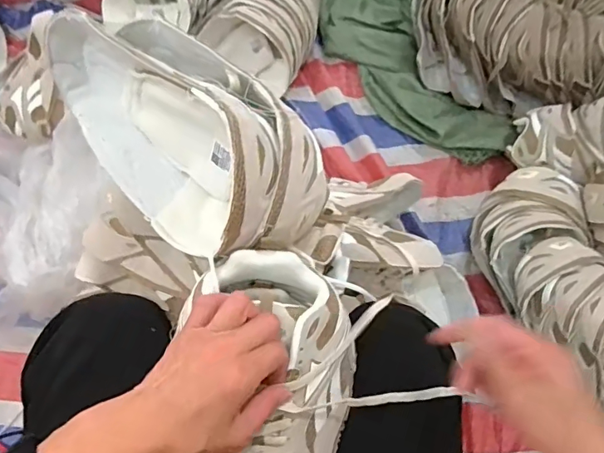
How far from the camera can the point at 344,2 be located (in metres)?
1.056

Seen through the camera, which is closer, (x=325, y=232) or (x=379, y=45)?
(x=325, y=232)

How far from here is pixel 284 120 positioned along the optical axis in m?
0.391

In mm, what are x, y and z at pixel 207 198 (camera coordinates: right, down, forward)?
(-91, -24, 472)

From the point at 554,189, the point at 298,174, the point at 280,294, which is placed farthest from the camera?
the point at 554,189

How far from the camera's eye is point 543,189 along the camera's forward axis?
81.1 centimetres

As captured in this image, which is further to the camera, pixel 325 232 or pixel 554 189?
pixel 554 189

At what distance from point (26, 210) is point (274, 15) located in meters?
0.548

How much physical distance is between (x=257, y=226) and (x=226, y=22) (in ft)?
2.317

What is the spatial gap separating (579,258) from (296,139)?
21.37 inches

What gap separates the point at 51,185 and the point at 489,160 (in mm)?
779

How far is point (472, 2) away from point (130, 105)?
71.1 centimetres

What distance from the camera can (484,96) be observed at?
97.0cm

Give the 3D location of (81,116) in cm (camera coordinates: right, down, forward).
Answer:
(-21.2, -10.2, 48.4)

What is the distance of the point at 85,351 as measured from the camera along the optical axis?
435 millimetres

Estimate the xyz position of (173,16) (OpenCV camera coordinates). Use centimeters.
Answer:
(-25.6, -41.0, 102.3)

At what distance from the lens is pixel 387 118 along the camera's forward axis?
39.87 inches

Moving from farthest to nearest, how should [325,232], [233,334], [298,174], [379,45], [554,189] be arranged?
1. [379,45]
2. [554,189]
3. [325,232]
4. [298,174]
5. [233,334]

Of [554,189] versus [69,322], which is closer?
[69,322]

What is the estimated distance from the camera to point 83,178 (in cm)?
74.9

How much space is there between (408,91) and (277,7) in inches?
11.47

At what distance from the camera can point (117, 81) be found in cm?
46.5

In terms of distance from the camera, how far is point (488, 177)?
961 millimetres
